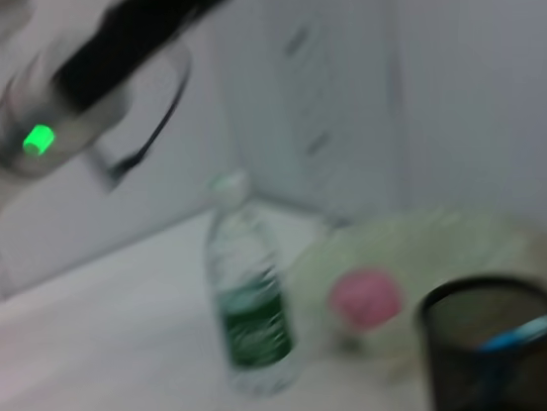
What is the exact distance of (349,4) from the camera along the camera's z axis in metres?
0.645

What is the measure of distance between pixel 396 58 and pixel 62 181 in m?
0.498

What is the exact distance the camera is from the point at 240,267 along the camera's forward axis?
46.1 cm

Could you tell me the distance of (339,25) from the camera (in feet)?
2.195

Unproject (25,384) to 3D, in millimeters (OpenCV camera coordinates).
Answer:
(-249, 180, 600)

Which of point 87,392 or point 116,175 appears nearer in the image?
point 87,392

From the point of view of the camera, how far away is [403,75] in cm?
61.6

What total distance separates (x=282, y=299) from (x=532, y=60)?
10.93 inches

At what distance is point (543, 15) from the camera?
0.469 m

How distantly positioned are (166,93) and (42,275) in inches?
12.76

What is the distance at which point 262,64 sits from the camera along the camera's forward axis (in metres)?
0.831

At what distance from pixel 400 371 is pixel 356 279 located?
8.3cm

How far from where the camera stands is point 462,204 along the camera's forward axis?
2.012 feet

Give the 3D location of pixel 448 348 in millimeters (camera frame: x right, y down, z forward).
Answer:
(97, 79, 333)

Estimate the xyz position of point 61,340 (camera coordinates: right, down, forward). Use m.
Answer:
(-0.239, 0.152, 0.674)

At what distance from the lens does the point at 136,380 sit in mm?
563

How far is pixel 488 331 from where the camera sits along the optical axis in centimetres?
39.9

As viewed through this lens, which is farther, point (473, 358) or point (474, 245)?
point (474, 245)

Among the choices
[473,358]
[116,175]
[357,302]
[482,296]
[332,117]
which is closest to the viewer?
[473,358]

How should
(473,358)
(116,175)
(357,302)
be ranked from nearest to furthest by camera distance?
(473,358) → (357,302) → (116,175)

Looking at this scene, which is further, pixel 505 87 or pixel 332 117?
pixel 332 117

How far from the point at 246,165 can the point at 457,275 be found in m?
0.472

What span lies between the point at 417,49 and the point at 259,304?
0.298 meters
